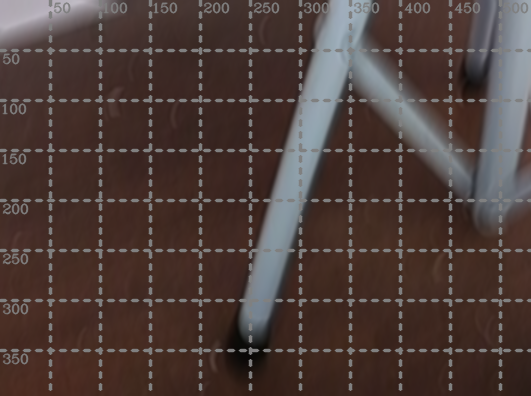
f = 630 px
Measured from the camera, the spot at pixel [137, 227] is 0.359m away.
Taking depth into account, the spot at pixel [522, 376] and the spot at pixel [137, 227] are 0.223m apart.
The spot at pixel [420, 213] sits 0.338m from the camera.
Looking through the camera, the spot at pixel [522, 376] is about 0.257m away.
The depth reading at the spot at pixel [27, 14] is 0.587m.
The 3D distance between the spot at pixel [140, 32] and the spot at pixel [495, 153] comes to 0.361m.
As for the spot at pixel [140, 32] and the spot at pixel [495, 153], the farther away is the spot at pixel [140, 32].
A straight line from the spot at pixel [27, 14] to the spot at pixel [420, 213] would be 0.454m long.
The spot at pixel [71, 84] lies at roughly 0.486m from the camera.
